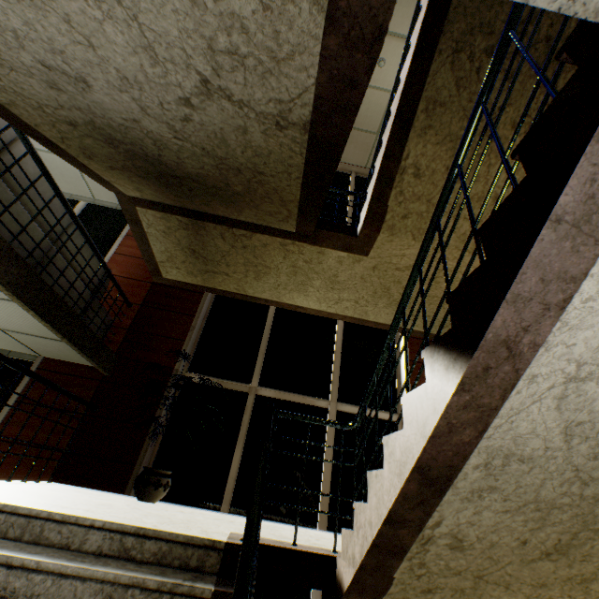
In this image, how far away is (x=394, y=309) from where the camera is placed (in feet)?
17.3

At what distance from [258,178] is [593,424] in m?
2.56

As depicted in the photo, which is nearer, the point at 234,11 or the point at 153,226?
the point at 234,11

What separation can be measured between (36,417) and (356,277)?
5076 mm

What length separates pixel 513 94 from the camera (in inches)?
127

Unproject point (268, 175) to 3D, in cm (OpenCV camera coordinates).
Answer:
(-26, -101, 244)

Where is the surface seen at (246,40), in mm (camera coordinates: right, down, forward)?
(-215, -1052, 1218)

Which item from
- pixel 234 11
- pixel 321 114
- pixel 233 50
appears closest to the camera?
pixel 234 11

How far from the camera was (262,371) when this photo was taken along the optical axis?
17.4ft

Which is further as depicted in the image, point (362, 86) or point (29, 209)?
point (29, 209)

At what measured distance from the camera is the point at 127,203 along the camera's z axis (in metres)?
4.13

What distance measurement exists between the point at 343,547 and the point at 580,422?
175 cm

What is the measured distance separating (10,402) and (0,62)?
456 cm

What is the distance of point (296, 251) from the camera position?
4.42 metres

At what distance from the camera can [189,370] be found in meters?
5.11

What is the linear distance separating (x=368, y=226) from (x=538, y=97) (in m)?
2.19

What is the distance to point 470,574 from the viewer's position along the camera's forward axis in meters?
1.79

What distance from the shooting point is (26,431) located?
4160mm

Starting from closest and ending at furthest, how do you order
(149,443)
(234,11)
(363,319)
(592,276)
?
(592,276), (234,11), (149,443), (363,319)

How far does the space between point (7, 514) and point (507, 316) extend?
307 cm

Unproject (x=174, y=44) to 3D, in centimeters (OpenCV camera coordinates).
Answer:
(-55, -112, 131)

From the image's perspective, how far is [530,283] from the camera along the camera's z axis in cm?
104

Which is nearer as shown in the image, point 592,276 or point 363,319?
point 592,276
